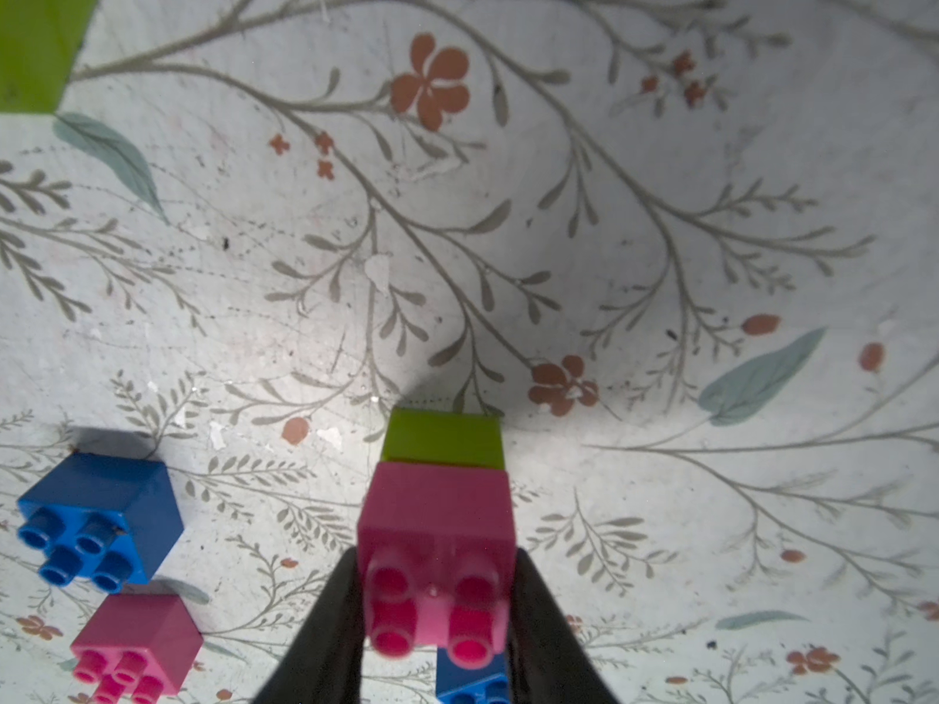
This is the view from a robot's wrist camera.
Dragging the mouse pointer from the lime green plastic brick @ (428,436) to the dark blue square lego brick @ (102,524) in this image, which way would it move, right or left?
left

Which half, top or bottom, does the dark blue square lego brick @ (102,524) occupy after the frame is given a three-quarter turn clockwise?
bottom

